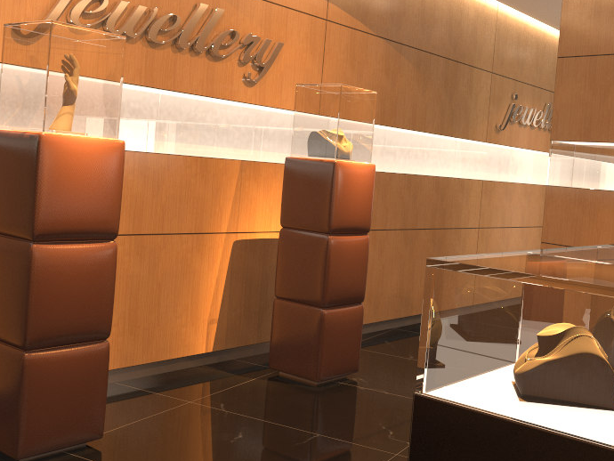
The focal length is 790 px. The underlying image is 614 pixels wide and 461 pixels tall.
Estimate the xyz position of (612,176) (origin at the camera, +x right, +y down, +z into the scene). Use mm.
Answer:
(2562, -448, 6448)

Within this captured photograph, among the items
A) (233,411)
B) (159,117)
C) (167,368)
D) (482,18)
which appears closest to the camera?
(233,411)

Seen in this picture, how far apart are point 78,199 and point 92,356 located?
0.76 meters

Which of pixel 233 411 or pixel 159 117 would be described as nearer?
pixel 233 411

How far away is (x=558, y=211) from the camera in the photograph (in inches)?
270

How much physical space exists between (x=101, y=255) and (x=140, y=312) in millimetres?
1303

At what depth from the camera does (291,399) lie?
4.97m

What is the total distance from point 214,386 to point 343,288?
3.39 feet

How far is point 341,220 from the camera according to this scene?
5.21 m

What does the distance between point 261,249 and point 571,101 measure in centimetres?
308

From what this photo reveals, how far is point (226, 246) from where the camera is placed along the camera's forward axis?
5.59 metres

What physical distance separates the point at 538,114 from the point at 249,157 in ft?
15.8

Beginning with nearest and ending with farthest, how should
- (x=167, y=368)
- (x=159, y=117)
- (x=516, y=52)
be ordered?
(x=159, y=117)
(x=167, y=368)
(x=516, y=52)

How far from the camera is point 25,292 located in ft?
11.9

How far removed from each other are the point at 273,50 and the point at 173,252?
1.62 metres

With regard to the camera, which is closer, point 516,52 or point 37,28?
point 37,28

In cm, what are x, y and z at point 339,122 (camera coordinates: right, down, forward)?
(21, -71, 515)

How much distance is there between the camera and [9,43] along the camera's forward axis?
3768 millimetres

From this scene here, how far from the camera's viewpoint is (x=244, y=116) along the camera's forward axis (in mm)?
5573

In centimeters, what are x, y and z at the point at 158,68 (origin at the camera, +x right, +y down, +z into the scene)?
(-92, -102, 497)

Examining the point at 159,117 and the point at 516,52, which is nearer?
the point at 159,117

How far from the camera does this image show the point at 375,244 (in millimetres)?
6949

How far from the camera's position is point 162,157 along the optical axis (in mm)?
5073
